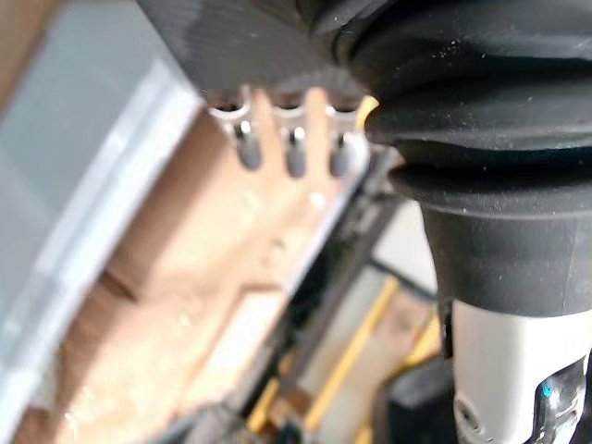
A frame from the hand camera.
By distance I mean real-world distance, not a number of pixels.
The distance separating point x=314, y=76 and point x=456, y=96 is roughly two inches.
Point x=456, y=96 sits two inches from the camera.
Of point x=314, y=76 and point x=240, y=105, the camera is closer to point x=314, y=76.
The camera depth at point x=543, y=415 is three inches.
